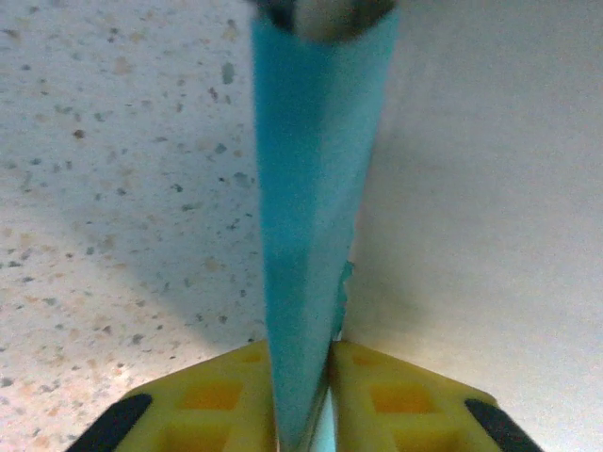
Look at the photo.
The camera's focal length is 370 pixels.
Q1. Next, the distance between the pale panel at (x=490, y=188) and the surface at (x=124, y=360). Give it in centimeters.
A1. 11.5 centimeters

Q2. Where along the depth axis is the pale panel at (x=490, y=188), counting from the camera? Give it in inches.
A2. 4.1 inches

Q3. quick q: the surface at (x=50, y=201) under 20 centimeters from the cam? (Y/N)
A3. Y

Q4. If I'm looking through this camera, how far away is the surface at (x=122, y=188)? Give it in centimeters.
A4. 9.7 centimeters

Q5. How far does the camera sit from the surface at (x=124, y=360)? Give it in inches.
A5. 4.1 inches

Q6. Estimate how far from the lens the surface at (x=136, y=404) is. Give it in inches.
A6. 2.4 inches

